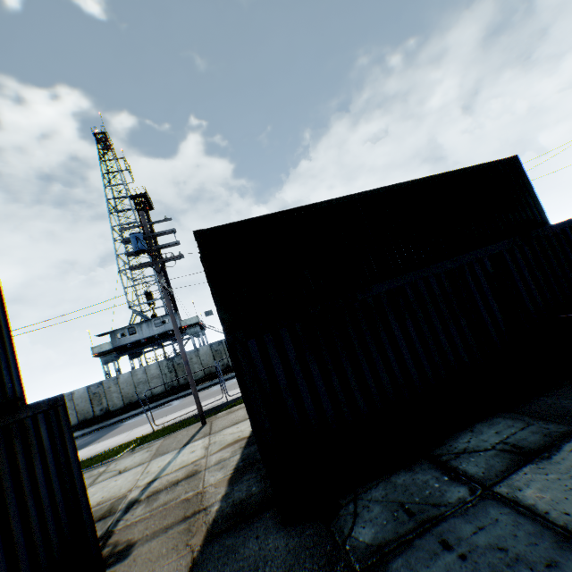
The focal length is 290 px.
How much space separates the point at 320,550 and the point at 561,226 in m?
8.51

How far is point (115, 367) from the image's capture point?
30.7m

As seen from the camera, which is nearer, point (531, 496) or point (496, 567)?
point (496, 567)

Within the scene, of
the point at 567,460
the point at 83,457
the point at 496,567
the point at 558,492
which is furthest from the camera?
the point at 83,457

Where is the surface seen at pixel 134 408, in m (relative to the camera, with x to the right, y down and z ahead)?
(-13.72, 11.13, 25.91)

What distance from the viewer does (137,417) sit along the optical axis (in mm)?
21969

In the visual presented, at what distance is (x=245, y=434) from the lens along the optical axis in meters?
9.02

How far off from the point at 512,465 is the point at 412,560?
2032mm

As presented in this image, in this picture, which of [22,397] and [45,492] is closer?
[45,492]

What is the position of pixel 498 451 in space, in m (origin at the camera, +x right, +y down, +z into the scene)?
(3.22, 2.52, 4.34)

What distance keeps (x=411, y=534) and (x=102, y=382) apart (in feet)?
96.4

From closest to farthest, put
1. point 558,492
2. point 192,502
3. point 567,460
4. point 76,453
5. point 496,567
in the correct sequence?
point 496,567, point 558,492, point 567,460, point 76,453, point 192,502

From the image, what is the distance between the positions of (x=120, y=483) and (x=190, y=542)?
5.44 meters

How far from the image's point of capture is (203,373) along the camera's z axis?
2781cm

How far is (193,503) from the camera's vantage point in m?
5.94

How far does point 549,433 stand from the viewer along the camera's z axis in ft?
14.3

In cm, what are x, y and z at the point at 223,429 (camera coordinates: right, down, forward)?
(-226, 521, 1039)

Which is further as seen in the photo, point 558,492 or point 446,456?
point 446,456

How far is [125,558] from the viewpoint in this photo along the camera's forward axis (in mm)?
4922

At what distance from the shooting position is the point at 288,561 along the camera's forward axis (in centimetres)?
368

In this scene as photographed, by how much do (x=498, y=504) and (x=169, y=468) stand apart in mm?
8225

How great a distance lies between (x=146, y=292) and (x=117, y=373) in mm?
10802

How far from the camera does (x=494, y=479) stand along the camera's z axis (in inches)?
151
